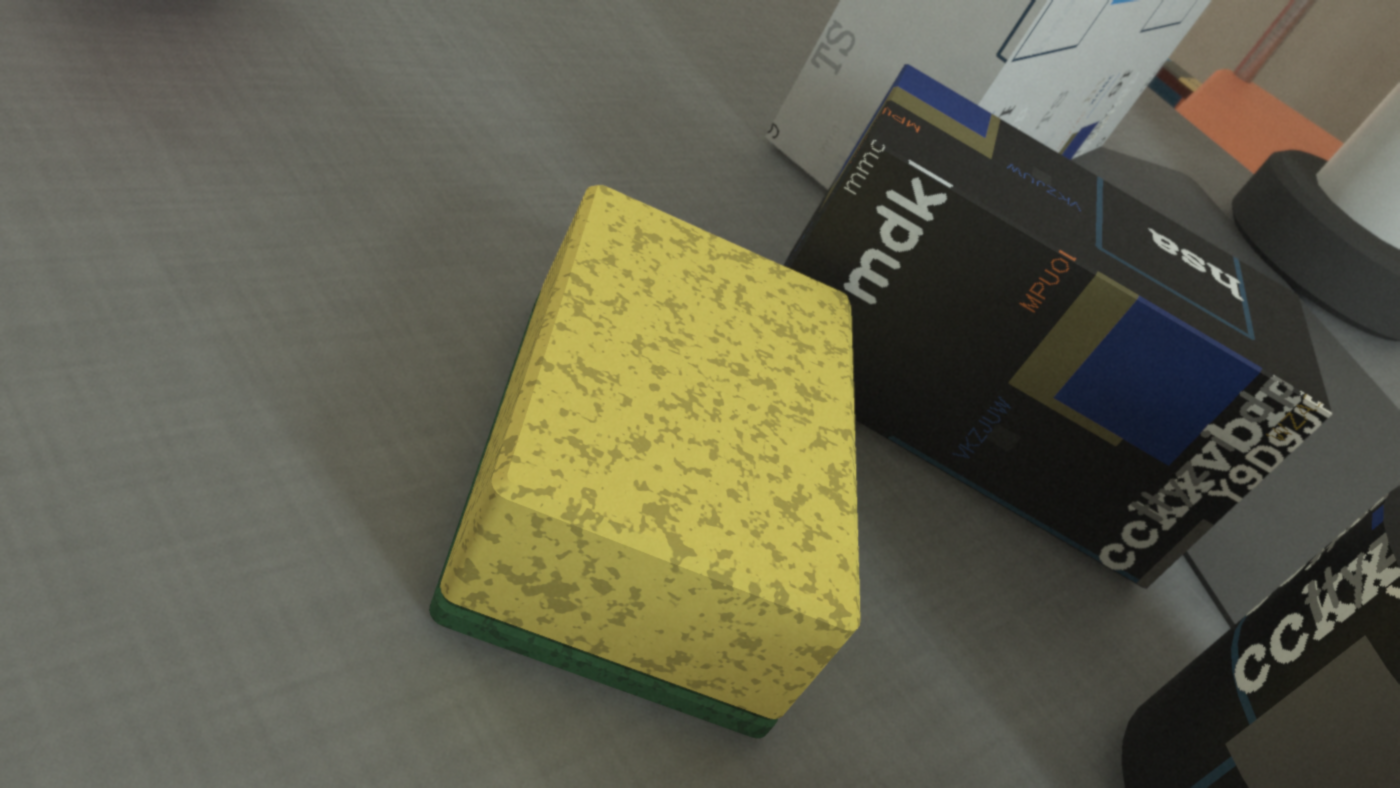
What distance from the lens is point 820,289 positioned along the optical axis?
28.6 cm

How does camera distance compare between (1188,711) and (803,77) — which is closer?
(1188,711)

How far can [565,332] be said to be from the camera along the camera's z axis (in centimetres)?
23.1

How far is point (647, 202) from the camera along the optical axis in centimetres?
35.9

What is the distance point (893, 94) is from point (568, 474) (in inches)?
6.05

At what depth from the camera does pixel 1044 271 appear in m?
0.283

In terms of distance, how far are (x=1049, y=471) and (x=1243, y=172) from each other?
43.6 cm

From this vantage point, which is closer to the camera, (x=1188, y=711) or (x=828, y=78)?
(x=1188, y=711)

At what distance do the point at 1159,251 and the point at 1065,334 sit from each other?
0.134 ft

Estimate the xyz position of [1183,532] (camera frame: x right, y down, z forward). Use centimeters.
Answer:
(12.5, 3.6, 30.9)

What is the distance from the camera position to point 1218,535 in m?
0.361

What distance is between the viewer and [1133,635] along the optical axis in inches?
12.15

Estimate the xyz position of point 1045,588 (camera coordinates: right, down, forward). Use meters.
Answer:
(0.088, 0.050, 0.307)

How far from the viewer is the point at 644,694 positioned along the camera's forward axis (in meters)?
0.224

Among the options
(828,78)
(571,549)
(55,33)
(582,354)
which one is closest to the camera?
(571,549)

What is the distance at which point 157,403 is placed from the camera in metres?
0.227

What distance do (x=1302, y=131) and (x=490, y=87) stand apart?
4.675 ft

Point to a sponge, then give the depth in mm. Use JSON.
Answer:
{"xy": [668, 474], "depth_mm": 215}
